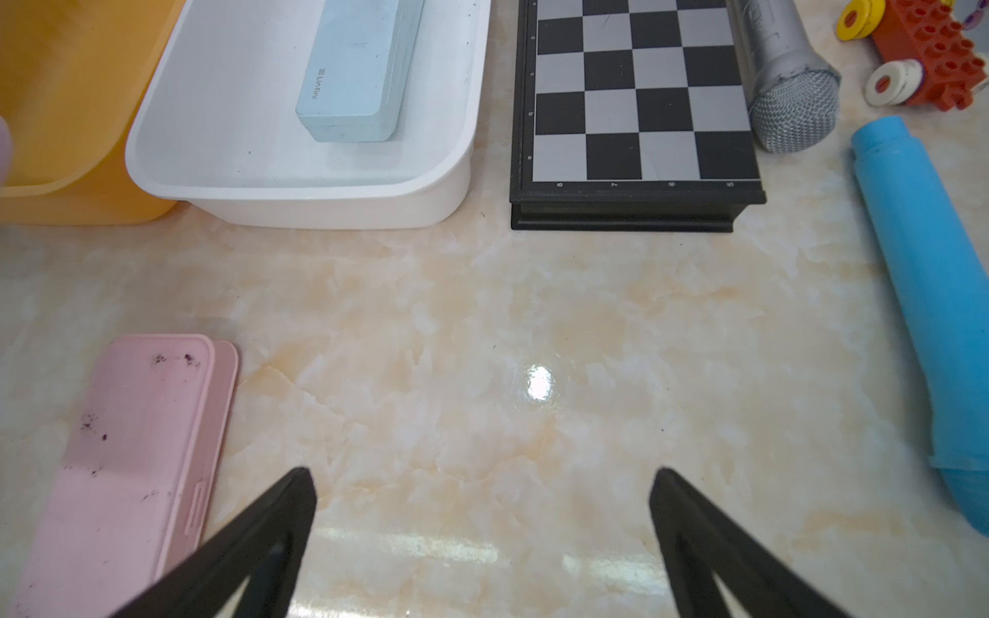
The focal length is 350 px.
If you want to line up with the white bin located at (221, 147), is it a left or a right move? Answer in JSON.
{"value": "left"}
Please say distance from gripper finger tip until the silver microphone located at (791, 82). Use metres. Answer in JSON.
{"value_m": 0.308}
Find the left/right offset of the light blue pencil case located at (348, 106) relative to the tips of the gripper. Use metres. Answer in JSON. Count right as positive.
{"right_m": -0.100}
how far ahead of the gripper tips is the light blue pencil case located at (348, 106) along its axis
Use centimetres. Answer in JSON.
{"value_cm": 21.7}
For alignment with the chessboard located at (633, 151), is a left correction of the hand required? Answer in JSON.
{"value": false}
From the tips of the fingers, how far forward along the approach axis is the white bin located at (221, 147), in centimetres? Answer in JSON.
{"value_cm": 26.5}
